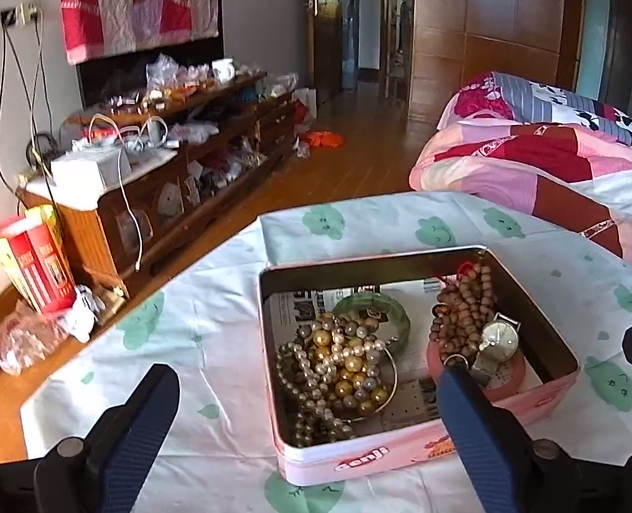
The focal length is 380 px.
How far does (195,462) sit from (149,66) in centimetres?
149.7

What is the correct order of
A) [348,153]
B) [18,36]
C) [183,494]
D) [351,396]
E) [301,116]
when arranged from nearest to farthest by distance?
[183,494], [351,396], [18,36], [348,153], [301,116]

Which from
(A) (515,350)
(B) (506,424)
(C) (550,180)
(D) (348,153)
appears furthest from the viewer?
(D) (348,153)

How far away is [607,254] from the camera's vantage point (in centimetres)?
36.2

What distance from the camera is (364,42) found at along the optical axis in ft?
13.81

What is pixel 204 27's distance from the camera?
1529 mm

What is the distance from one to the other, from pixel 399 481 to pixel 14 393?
115.9 cm

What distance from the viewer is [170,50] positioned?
138.9 centimetres

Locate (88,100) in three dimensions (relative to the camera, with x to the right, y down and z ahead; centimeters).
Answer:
(-83.2, -58.1, 114.2)

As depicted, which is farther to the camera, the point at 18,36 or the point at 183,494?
the point at 18,36

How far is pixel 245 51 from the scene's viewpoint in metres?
2.08

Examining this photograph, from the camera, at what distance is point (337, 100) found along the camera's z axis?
351.8 centimetres

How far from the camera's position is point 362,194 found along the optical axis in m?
1.82

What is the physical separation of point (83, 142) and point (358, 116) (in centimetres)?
243.5

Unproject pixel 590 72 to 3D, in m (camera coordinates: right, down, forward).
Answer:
(2.600, -1.755, 2.621)

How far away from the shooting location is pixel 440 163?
0.83 meters

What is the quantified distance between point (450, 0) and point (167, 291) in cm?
306.6

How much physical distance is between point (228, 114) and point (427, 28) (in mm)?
1944

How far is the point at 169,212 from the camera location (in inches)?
50.85

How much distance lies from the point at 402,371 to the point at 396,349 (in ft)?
0.05

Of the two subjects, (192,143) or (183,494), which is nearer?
(183,494)

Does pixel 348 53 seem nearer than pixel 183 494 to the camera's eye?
No

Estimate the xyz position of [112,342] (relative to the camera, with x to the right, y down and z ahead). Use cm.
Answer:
(-15.7, 6.6, 26.1)
